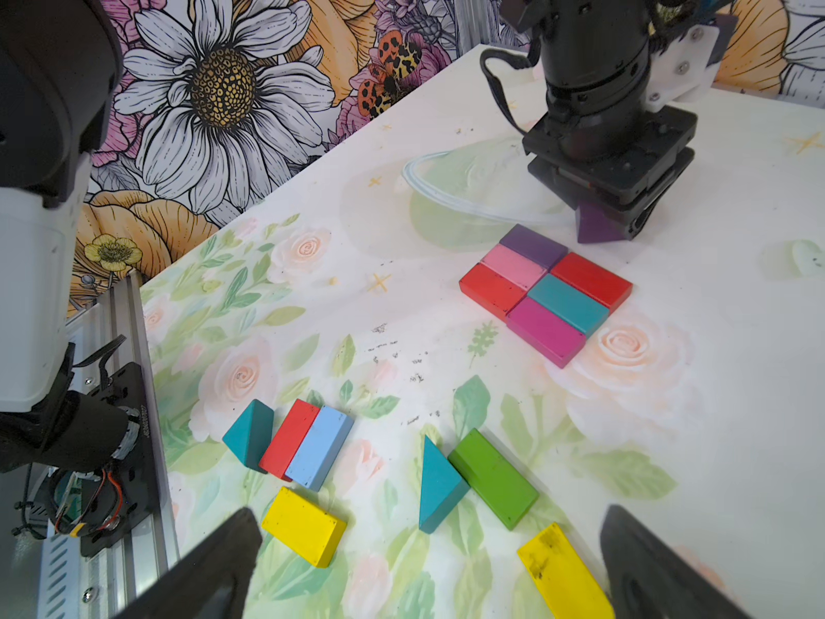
pointing at the scuffed yellow block at (564, 579): required horizontal and vertical move
Roughly is fine. Don't use digits.
eight centimetres to the right; twelve centimetres down
tcp to the scuffed yellow block at (564, 579) along the approach axis, how far
Roughly is fine. Don't use digits.
five centimetres
How much approach distance remains between the fingertips and the green block at (493, 478)? Roughly is fine. Don't use digits.
ten centimetres
Robot, how far are your fingertips from the teal triangle? Roughly is fine. Don't use digits.
fourteen centimetres
left/right distance from the fingertips to the green block at (493, 478)
Roughly is fine. Don't use digits.
four centimetres to the right
